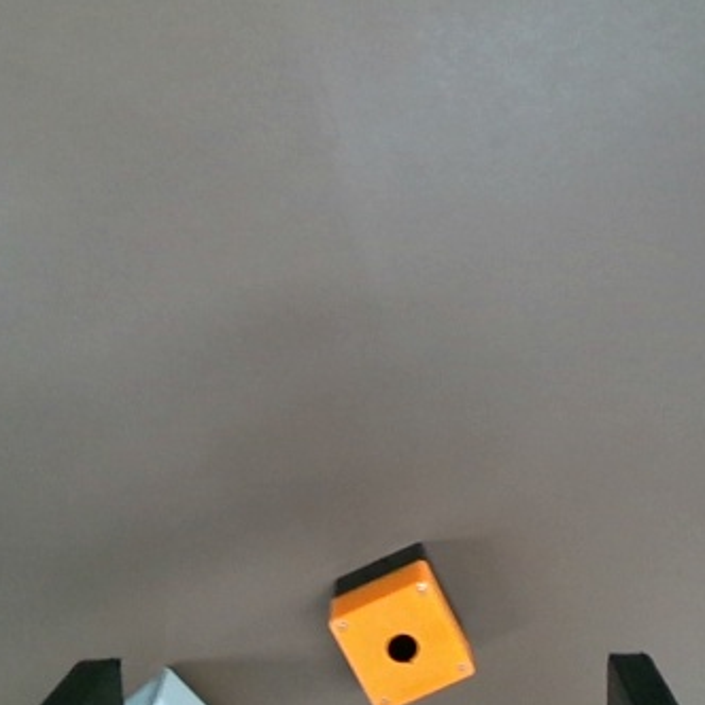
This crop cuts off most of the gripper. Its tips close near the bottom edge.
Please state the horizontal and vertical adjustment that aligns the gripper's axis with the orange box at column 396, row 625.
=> 0.003 m left; 0.149 m down
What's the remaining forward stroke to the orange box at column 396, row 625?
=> 0.362 m
